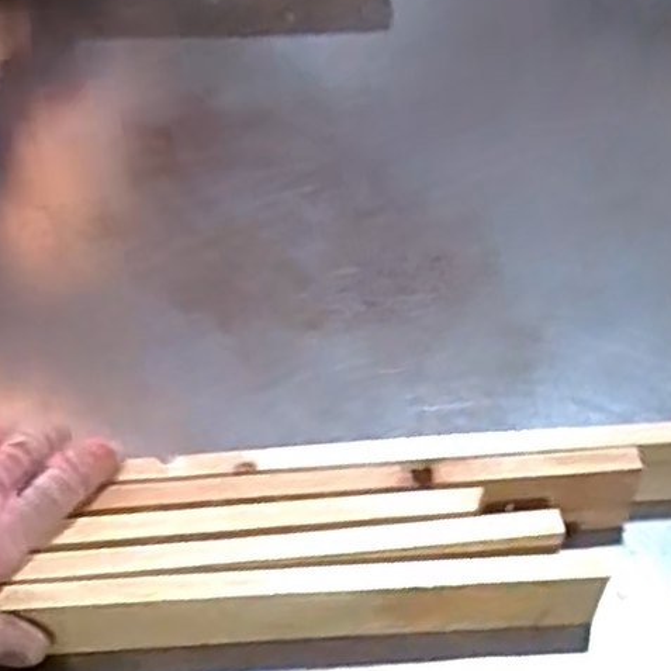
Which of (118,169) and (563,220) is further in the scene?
(118,169)

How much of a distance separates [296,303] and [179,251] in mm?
112

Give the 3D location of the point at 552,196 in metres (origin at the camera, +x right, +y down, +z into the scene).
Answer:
(0.163, -0.105, 0.706)

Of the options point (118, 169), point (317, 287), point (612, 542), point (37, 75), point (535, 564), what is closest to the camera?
point (535, 564)

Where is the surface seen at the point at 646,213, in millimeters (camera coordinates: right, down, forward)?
(227, -89, 683)

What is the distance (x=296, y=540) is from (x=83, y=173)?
0.397 metres

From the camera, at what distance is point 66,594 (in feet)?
1.548

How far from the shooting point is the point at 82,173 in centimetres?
75.6

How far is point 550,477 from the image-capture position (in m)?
0.502

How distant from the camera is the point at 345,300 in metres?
0.668

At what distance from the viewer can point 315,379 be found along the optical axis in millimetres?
617

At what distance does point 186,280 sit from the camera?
27.30 inches

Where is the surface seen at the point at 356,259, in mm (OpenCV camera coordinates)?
(16, -55, 692)

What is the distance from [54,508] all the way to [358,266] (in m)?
0.292

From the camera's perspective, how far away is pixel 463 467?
0.506 meters

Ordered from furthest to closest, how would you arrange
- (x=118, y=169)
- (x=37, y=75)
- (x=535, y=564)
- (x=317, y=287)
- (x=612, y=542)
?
(x=37, y=75)
(x=118, y=169)
(x=317, y=287)
(x=612, y=542)
(x=535, y=564)

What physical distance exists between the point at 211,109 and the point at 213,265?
0.562 ft

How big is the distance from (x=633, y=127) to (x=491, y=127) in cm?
11.5

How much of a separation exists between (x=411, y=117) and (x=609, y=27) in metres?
0.221

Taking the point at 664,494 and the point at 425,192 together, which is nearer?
the point at 664,494

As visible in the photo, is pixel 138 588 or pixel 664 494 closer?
pixel 138 588

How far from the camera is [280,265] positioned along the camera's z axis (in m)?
0.694

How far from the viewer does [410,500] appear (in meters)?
0.497
